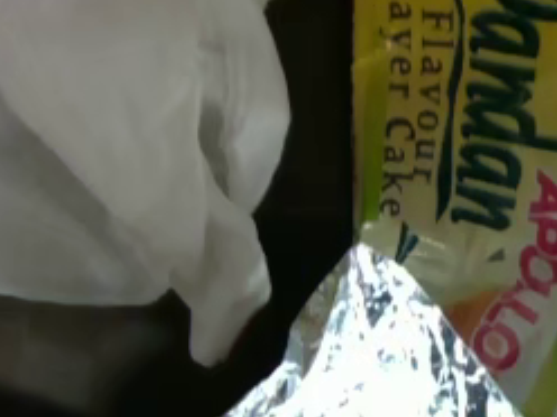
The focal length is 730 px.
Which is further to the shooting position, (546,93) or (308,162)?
(308,162)

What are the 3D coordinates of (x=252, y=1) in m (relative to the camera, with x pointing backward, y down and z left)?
(-0.104, -0.028, 0.003)

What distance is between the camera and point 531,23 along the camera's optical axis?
98 mm

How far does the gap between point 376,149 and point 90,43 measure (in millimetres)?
40

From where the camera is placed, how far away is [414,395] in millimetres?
100

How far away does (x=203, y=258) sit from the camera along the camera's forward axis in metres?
0.112

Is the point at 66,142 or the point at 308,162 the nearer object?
the point at 66,142

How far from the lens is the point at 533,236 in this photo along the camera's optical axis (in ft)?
0.320

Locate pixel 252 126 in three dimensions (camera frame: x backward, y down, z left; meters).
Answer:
(-0.108, -0.011, 0.003)

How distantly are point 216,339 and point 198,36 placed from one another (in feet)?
0.145

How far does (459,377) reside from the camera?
0.325 ft

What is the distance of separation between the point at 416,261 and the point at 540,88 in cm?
3.0

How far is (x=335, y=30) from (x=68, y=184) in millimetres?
49

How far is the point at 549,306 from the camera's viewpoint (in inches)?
3.79

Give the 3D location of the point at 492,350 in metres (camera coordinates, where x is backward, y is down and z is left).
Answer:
(-0.099, 0.020, -0.030)

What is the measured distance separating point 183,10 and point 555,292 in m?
0.063

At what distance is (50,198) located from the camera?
113 millimetres

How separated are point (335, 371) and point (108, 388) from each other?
0.184ft

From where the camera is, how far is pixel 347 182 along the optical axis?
0.129m

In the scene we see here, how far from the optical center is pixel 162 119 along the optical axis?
0.350 ft
